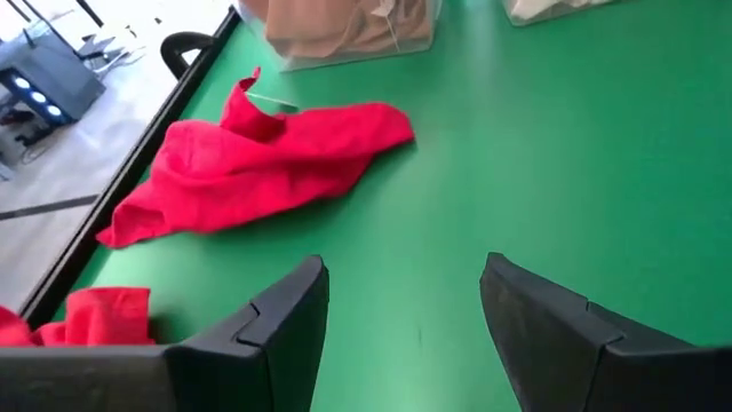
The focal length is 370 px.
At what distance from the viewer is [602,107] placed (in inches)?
11.64

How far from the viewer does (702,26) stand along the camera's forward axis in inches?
12.59

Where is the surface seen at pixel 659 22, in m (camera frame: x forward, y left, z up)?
(0.341, -0.270, 0.175)

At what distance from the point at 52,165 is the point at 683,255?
3737 mm

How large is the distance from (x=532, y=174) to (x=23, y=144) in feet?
14.681

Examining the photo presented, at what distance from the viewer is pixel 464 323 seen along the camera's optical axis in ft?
0.727

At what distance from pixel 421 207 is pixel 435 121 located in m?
0.103

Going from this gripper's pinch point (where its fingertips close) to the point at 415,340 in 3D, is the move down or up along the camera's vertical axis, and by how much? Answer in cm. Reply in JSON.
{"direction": "down", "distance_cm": 6.0}

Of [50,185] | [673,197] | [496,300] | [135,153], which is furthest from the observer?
[50,185]

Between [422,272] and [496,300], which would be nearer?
[496,300]

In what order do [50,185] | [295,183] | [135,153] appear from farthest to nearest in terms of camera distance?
[50,185]
[135,153]
[295,183]

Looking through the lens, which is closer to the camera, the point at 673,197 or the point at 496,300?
the point at 496,300

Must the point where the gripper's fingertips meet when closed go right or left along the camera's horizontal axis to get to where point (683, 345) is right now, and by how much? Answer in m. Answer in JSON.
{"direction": "right", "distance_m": 0.040}

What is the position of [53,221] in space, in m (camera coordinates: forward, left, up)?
(2.335, 2.015, -0.068)

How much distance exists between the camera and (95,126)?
305.6 centimetres

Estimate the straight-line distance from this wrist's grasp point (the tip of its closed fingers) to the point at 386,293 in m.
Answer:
0.146

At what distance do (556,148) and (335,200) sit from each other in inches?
7.17

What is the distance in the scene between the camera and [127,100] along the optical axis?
3.185m

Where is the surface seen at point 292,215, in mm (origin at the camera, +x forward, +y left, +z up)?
(328, 68, -4)

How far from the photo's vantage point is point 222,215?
0.304 metres

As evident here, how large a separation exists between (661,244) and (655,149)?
0.263 ft

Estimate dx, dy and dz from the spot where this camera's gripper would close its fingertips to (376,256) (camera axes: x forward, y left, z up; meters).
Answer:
(0.162, 0.005, -0.015)

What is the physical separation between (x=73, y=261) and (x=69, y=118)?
3.793 meters

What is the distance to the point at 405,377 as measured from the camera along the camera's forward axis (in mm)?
213

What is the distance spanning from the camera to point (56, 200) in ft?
8.128

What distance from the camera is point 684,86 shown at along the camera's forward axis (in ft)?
0.931
